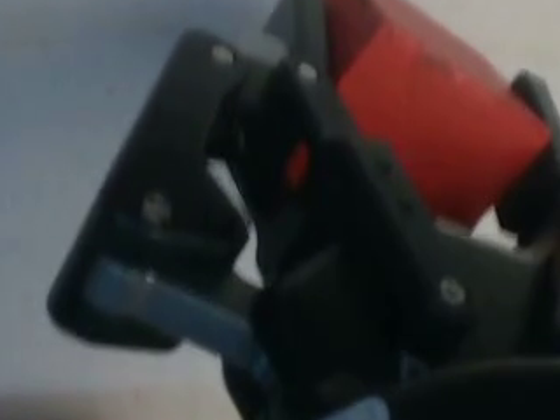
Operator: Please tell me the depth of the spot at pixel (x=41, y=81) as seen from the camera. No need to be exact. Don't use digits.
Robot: Thirty-one centimetres
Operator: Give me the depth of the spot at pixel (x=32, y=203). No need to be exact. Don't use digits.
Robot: Thirty-four centimetres
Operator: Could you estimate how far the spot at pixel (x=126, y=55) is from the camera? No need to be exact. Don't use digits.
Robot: Thirty-one centimetres
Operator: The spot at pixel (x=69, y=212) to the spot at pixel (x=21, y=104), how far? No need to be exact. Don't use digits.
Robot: Four centimetres
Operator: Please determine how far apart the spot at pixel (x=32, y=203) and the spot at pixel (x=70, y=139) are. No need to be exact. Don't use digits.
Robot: Three centimetres
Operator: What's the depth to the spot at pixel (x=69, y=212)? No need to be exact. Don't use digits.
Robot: Thirty-four centimetres
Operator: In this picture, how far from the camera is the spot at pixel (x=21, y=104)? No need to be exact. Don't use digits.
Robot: Thirty-two centimetres
